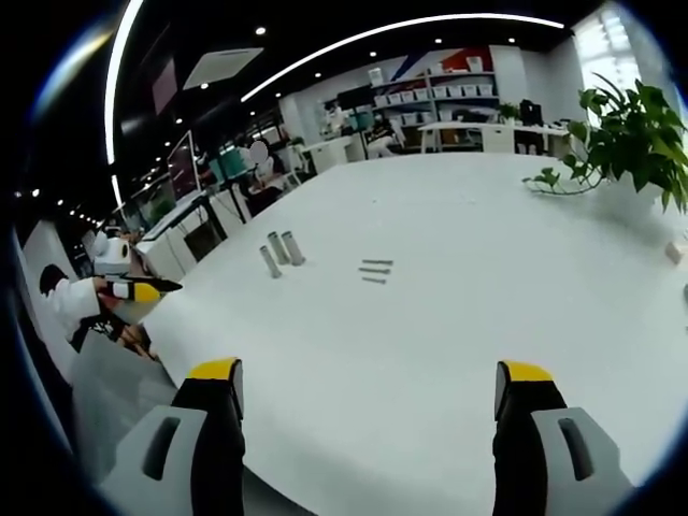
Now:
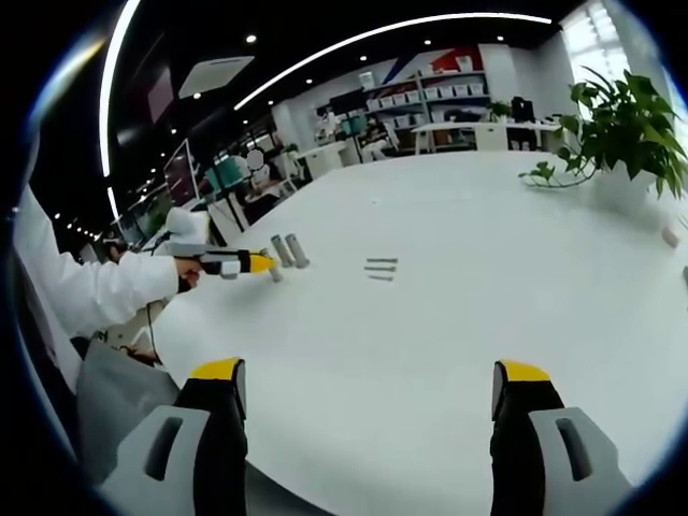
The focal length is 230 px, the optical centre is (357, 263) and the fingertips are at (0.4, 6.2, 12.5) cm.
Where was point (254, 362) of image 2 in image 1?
[248, 359]
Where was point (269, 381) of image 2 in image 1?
[262, 378]
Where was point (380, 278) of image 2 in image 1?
[373, 281]
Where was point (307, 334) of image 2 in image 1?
[300, 334]
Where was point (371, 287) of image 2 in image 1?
[366, 288]
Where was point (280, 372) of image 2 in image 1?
[273, 370]
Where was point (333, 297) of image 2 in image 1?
[327, 297]
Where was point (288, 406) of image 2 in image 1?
[280, 405]
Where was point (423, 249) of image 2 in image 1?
[420, 252]
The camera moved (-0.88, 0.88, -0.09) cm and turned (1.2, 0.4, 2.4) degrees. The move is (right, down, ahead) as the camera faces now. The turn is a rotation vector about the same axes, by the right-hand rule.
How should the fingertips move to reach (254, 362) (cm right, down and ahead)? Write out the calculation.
In image 1: (248, 359)
Lens distortion: too large to triangulate
Estimated depth: about 25.6 cm
Right of the camera: about -13.3 cm
Down from the camera: about 12.8 cm
Offset = (right, down, depth) - fingertips = (-13.3, 12.8, 25.6) - (0.4, 6.2, 12.5) = (-13.7, 6.6, 13.1) cm
Between the fingers? no
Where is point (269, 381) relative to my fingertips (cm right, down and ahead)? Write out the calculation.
In image 1: (262, 378)
Lens distortion: too large to triangulate
Estimated depth: about 22.8 cm
Right of the camera: about -10.2 cm
Down from the camera: about 13.6 cm
Offset = (right, down, depth) - fingertips = (-10.2, 13.6, 22.8) - (0.4, 6.2, 12.5) = (-10.6, 7.4, 10.3) cm
Between the fingers? no
